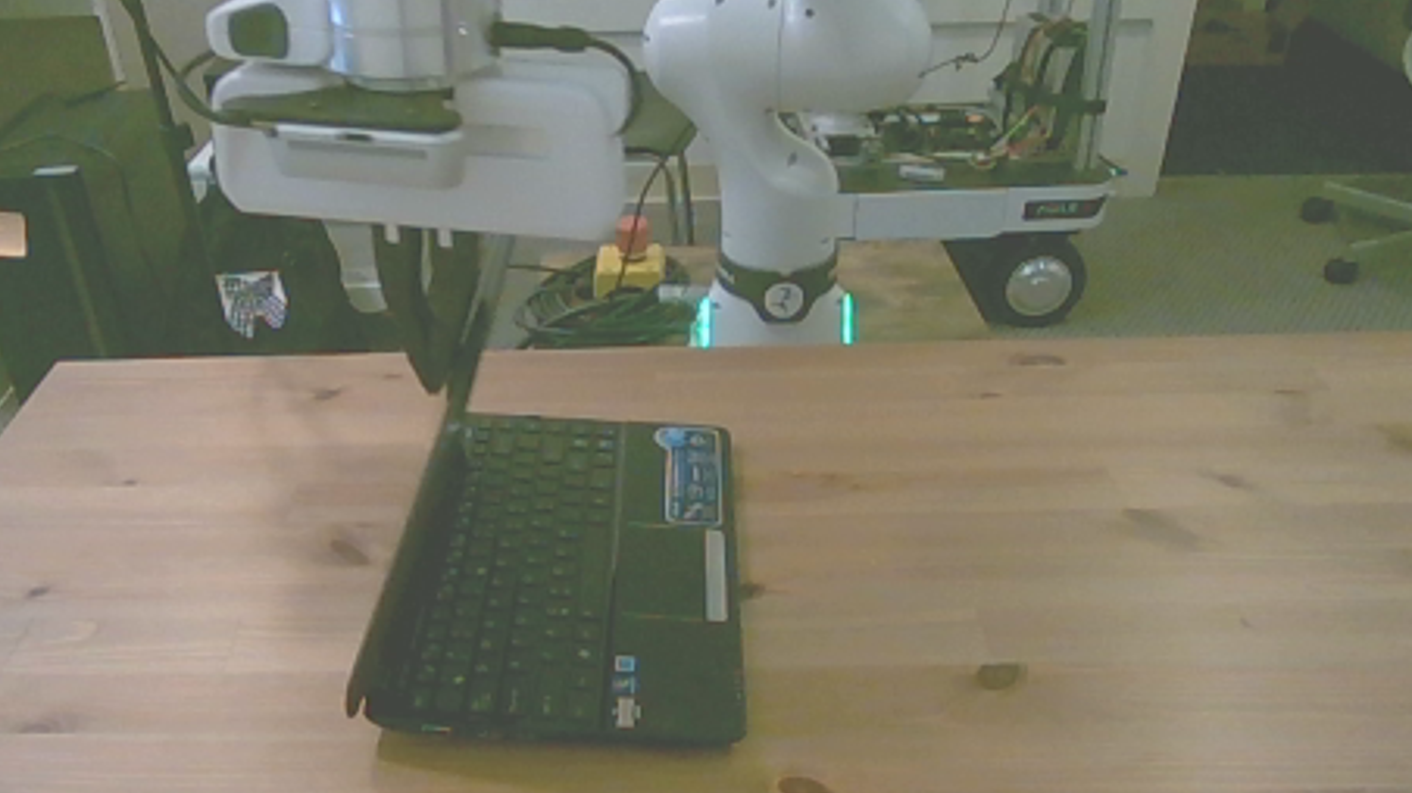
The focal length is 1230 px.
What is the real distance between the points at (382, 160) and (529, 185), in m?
0.072
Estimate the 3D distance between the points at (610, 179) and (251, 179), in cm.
18.0
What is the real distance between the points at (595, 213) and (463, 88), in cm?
8.1
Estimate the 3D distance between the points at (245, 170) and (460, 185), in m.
0.110
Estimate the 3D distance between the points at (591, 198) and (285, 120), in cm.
15.2
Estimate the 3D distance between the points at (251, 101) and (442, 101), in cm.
9.6
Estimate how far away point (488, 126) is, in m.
0.561
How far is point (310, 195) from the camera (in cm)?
59.6
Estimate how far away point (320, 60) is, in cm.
53.7
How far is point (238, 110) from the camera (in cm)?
57.8
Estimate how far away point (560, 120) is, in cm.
54.9
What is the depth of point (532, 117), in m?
0.551
